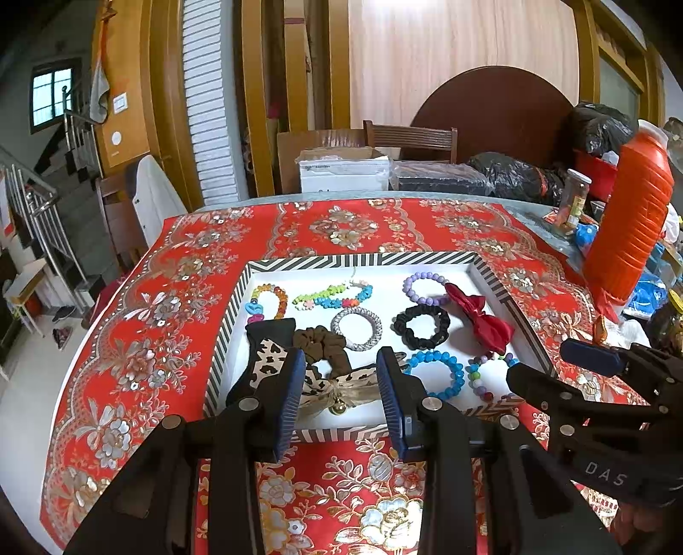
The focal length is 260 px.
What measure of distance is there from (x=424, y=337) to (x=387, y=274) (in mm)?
114

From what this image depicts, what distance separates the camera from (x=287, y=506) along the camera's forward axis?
0.149m

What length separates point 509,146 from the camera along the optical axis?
96.8 cm

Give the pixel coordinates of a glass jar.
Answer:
(573, 201)

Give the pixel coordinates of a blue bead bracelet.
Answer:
(456, 373)

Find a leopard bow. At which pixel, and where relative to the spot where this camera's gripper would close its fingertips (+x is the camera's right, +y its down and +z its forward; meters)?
(337, 389), offset (-0.003, 0.054, 0.087)

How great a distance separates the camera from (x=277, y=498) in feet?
0.505

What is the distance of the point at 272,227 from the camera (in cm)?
50.3

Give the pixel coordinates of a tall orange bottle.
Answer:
(633, 226)

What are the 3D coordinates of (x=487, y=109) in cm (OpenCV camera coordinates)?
(68.6, -83.3, 88.5)

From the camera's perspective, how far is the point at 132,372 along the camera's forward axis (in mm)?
235

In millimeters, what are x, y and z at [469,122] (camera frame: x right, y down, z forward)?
(594, -765, 939)

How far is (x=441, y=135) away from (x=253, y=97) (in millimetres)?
776

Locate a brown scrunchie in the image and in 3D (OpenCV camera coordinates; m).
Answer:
[322, 341], at (-0.020, 0.054, 0.258)

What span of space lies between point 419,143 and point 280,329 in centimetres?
95.2

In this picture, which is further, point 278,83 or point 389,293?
point 278,83

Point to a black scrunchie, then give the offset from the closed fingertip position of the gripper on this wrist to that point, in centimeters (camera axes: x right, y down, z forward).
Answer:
(422, 327), offset (9.4, 1.2, 16.2)

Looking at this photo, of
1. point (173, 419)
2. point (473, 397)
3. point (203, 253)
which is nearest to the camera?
point (173, 419)

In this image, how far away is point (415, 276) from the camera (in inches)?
13.98

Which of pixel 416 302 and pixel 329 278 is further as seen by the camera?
pixel 329 278

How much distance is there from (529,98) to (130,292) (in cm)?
167.1

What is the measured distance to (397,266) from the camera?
1.178 ft

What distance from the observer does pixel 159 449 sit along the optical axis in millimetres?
51
